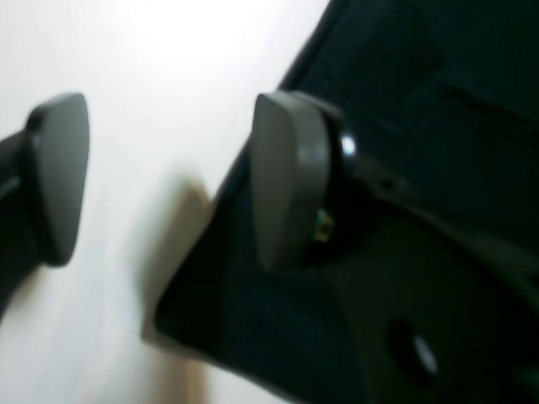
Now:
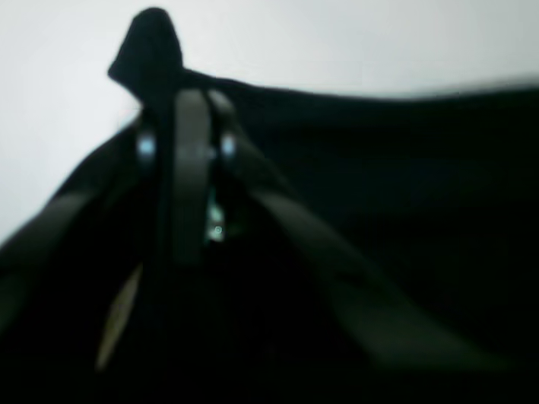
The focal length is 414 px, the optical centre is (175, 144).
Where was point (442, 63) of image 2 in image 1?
out of view
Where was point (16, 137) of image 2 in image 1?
out of view
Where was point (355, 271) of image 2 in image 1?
on the gripper
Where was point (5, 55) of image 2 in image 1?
out of view
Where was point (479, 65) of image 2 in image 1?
out of view
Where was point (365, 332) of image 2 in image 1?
on the gripper
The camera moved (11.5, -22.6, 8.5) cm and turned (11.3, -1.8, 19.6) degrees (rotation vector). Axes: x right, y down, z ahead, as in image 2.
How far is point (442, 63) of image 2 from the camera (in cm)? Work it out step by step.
Match in image 1: out of view, so can't triangulate
Depth by eye ≈ 16.2 cm
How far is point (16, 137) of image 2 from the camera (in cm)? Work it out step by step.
Match in image 1: out of view, so can't triangulate
Depth by eye ≈ 15.7 cm
